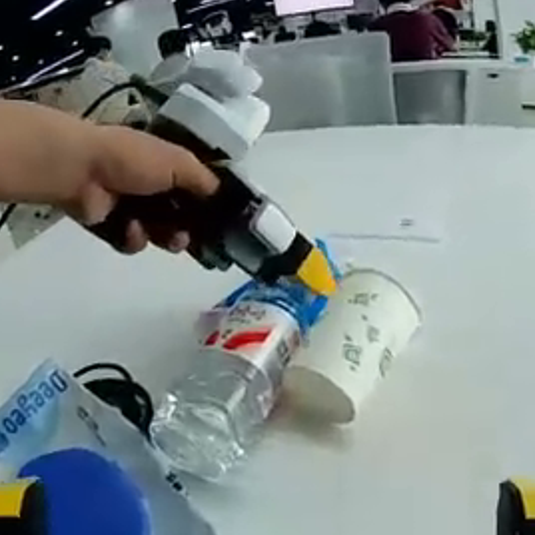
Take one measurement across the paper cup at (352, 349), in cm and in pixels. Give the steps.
Real size ≈ 5.1 cm
Opposite edges: (315, 325), (385, 371)
Apparent size = √((385 − 315)² + (371 − 325)²) = 84 px
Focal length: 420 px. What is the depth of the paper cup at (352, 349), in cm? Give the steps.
Depth = focal length × real size ÷ apparent size = 420 × 5.1 ÷ 84 = 25.5 cm
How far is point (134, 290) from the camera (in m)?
0.49
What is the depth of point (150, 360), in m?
0.37
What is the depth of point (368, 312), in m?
0.25
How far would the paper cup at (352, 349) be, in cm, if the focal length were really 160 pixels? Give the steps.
Depth = focal length × real size ÷ apparent size = 160 × 5.1 ÷ 84 = 9.7 cm
